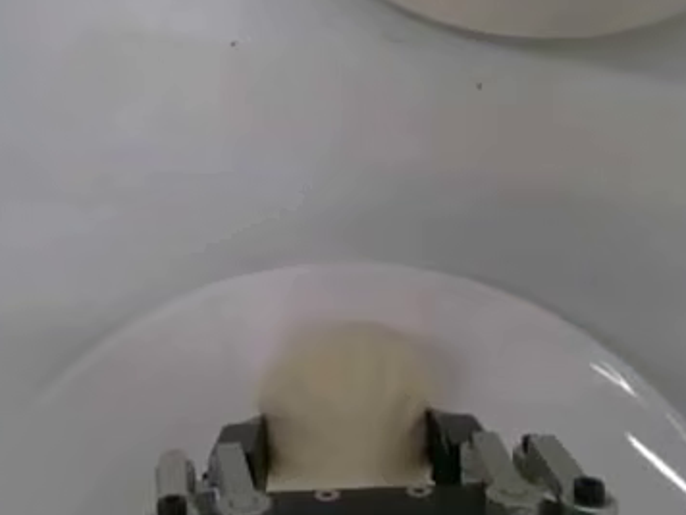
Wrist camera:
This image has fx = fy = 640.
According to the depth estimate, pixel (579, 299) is 27.0 centimeters from the camera.
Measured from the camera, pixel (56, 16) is 28.0 centimeters away.
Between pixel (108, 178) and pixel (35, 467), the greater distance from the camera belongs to pixel (108, 178).
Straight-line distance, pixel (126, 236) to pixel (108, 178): 2.7 centimeters.
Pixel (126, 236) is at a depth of 26.3 centimeters.
